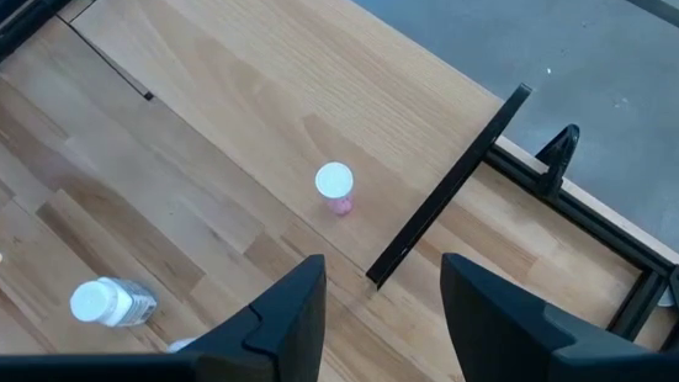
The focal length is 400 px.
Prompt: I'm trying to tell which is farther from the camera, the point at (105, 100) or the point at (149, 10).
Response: the point at (105, 100)

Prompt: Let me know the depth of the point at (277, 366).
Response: 5.9cm

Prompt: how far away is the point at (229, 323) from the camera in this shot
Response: 6.7cm

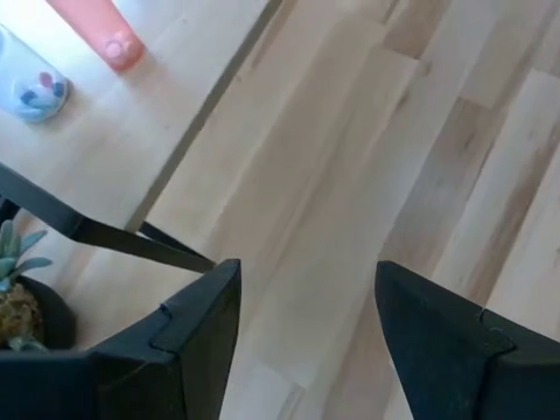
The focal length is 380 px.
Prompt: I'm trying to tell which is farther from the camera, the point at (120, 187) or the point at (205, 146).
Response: the point at (205, 146)

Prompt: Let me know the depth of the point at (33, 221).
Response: 36.2cm

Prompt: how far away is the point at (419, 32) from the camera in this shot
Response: 34.8cm

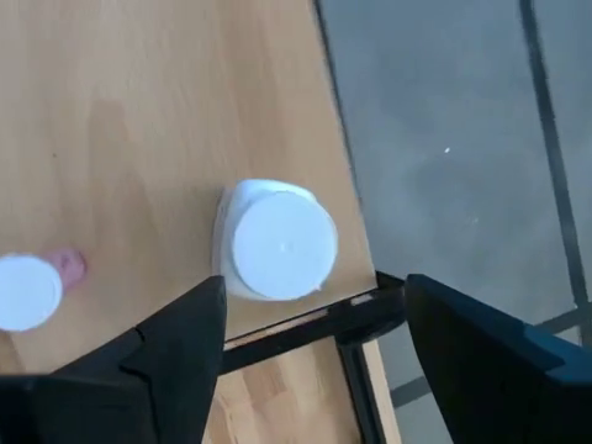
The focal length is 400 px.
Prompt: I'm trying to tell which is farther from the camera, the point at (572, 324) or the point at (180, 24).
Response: the point at (572, 324)

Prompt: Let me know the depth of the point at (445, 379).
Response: 8.6cm

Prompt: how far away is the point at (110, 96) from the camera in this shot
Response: 19.8cm

